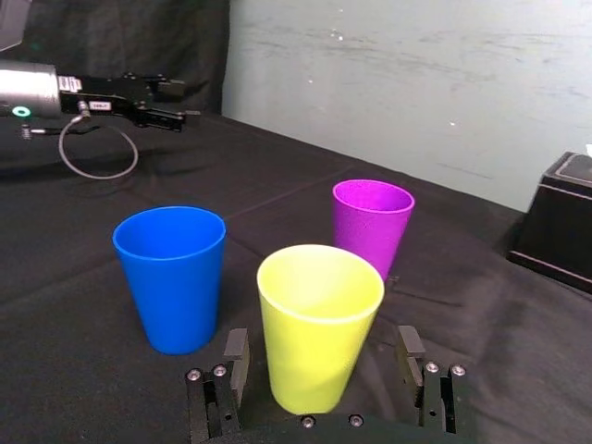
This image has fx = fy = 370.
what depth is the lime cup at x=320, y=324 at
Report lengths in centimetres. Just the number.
15.5
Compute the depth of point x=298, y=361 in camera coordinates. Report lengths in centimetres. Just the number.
17.4
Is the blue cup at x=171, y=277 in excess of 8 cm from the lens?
yep
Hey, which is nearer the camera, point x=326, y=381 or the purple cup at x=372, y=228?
point x=326, y=381
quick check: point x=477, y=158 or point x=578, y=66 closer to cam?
point x=578, y=66
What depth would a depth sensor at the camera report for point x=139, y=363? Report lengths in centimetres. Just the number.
22.7
